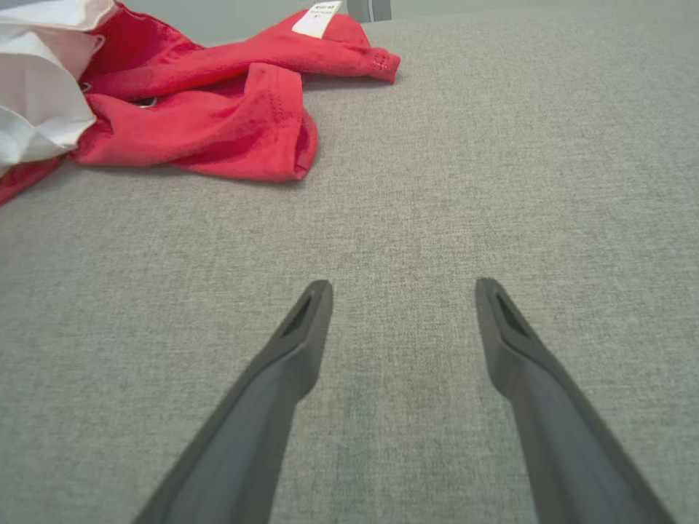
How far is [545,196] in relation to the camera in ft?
0.53

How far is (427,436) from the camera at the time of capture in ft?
0.40

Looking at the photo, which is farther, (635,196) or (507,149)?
(507,149)

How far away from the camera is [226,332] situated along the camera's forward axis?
15.5cm

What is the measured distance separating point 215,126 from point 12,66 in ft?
0.39

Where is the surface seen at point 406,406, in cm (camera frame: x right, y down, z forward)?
(2.1, 5.2, 12.7)

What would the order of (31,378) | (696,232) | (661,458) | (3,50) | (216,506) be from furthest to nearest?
(3,50) → (31,378) → (696,232) → (661,458) → (216,506)

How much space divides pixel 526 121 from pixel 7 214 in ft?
1.03

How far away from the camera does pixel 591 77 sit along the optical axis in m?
0.22

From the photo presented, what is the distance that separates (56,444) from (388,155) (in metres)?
0.19

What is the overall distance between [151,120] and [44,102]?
0.226 ft

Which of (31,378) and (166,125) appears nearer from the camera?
(31,378)

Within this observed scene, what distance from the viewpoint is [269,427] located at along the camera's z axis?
6.9 centimetres

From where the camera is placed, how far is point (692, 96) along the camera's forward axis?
0.19 metres

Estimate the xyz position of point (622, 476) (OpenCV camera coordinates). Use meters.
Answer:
(0.044, 0.035, 0.052)

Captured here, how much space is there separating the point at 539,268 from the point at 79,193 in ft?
0.85

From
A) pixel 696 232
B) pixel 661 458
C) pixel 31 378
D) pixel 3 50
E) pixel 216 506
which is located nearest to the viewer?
pixel 216 506

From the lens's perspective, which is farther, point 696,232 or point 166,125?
point 166,125

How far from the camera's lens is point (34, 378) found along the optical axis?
0.16 meters

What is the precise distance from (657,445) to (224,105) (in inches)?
9.96

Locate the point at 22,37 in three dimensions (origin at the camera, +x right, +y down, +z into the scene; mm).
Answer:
(-184, -127, 210)

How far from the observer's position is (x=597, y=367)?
4.72 inches

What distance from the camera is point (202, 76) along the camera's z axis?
0.25 metres
